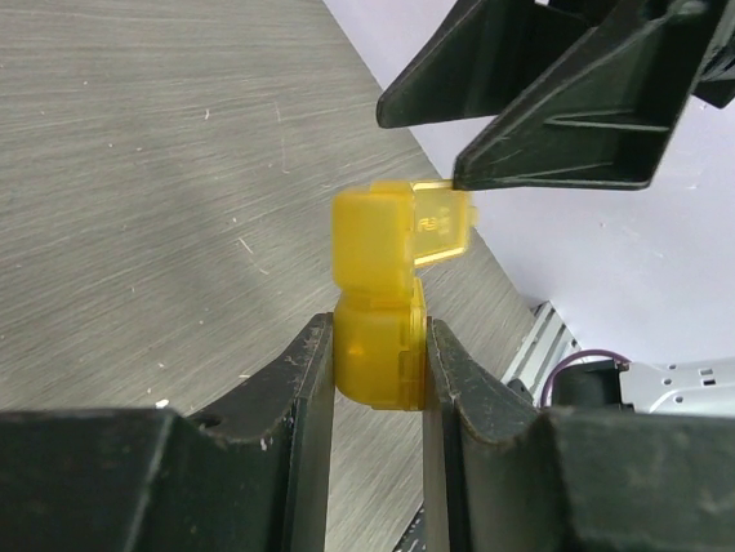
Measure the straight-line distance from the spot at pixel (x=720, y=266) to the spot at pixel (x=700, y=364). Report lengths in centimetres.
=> 30.8 centimetres
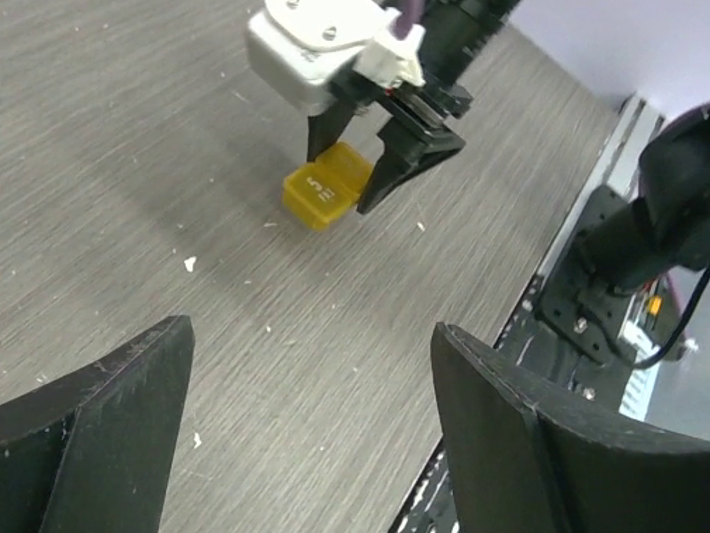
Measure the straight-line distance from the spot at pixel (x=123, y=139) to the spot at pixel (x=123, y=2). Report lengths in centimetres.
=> 13.7 centimetres
